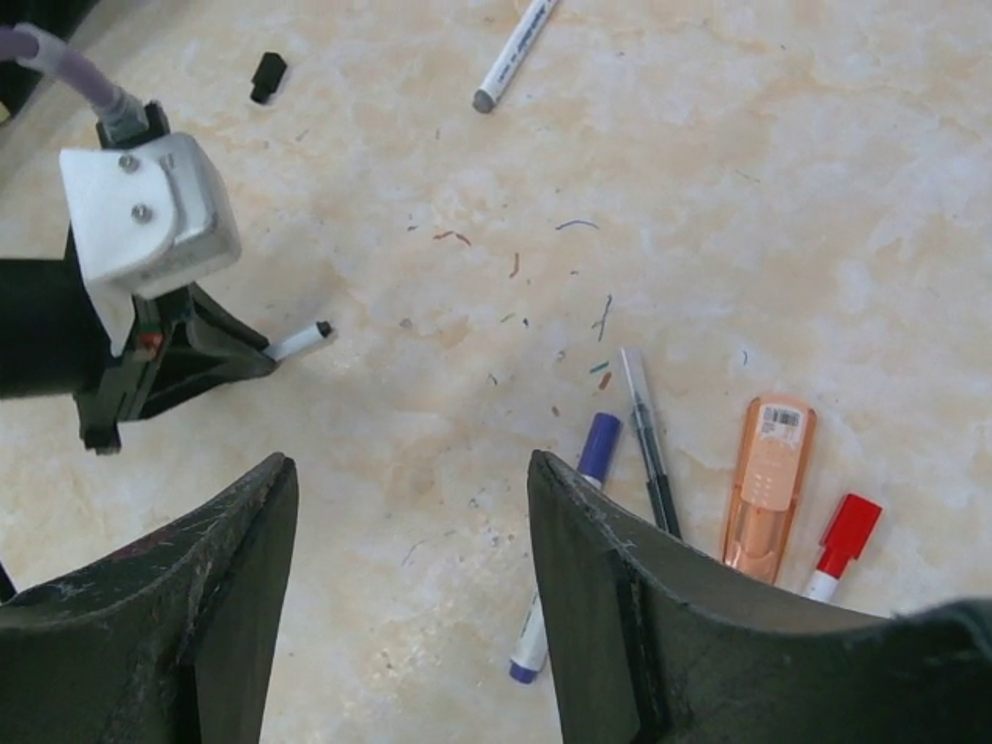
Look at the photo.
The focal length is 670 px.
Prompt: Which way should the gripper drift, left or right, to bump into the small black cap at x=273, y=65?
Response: Left.

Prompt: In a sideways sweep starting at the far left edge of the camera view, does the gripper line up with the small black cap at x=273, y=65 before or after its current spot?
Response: Before.

